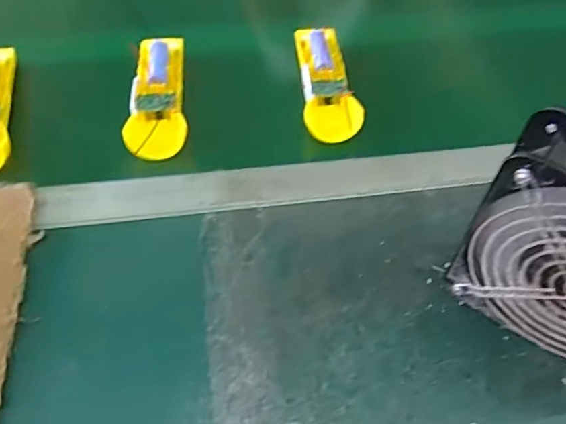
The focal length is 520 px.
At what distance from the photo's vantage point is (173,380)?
34.7 cm

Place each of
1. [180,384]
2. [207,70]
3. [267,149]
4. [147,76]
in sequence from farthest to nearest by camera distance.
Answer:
[207,70]
[267,149]
[147,76]
[180,384]

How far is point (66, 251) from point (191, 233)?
0.092m

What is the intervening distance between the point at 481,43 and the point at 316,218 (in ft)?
3.184

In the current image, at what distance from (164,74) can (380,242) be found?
260mm

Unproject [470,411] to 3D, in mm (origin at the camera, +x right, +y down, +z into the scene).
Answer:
(121, 129, 332)

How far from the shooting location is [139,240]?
1.343ft

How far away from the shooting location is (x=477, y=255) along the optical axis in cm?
33.6

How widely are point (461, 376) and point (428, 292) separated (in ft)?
0.208

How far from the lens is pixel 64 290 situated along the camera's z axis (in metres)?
0.380

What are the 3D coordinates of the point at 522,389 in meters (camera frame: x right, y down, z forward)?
(0.159, 0.118, 0.342)

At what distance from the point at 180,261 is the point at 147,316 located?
0.048 meters

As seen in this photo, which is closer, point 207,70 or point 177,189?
point 177,189

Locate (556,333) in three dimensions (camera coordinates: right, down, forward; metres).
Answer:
(0.179, 0.079, 0.336)

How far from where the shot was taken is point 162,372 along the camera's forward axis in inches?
13.81

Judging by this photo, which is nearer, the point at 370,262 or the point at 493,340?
the point at 493,340

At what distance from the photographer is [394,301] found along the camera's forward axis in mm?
381

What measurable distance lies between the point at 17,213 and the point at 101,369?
0.144 m

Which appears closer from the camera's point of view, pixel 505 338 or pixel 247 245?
pixel 505 338

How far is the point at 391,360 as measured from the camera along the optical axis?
1.158ft

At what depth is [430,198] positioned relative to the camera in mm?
434

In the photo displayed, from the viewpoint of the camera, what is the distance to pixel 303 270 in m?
0.395

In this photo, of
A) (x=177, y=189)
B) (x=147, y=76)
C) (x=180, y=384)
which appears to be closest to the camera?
(x=180, y=384)
